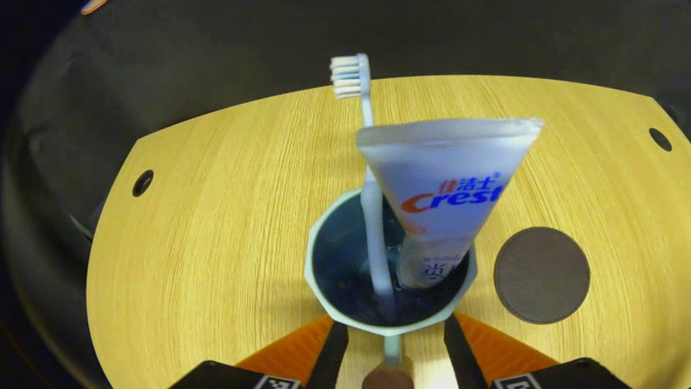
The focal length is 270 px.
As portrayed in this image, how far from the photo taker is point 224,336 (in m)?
0.202

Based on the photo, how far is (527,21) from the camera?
0.189 m

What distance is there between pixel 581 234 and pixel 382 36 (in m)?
0.328

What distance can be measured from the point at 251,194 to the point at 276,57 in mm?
193

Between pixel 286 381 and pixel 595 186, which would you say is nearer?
pixel 286 381

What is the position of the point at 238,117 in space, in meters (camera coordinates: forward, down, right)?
(0.362, -0.130, -0.166)

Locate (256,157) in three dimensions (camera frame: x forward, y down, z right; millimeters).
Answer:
(307, -50, -110)

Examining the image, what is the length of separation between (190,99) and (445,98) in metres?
0.382

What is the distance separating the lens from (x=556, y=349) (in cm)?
13.1

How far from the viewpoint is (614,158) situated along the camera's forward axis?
208 mm

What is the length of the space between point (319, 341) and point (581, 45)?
46.2 centimetres

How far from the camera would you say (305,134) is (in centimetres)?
30.8

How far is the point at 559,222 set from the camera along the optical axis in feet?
0.632

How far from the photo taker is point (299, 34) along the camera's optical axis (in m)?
0.250

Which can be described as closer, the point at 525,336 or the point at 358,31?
the point at 525,336

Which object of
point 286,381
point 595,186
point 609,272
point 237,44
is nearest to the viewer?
point 286,381

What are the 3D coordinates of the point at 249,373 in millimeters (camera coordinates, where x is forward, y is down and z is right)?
(70, 72, -39)

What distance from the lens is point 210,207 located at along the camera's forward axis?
0.940 ft

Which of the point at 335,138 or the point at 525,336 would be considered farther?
the point at 335,138

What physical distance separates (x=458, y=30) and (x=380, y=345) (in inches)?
14.68

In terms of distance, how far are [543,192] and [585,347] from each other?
0.619 ft

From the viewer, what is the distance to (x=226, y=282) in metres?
0.232

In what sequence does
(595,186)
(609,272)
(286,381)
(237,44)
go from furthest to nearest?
(237,44)
(595,186)
(609,272)
(286,381)
